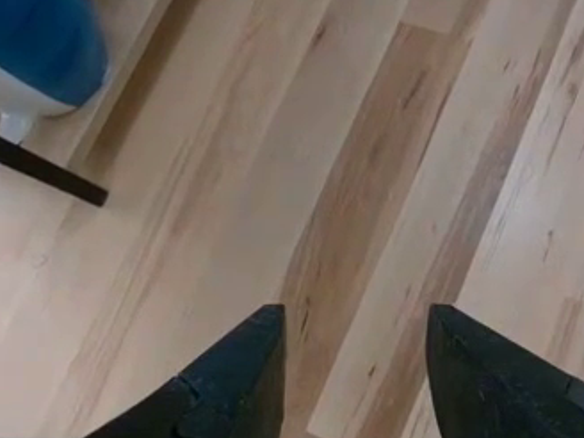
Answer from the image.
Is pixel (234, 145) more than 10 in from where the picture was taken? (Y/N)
Y
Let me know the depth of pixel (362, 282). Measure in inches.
11.8 in
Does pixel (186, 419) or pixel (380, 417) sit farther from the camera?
Pixel (380, 417)
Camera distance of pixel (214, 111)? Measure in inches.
13.5 in
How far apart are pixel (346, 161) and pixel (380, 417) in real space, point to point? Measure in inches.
5.4 in
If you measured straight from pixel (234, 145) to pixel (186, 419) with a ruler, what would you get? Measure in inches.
11.0 in
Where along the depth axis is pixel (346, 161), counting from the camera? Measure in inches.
12.6 in
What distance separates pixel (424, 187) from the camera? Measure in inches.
12.1 in
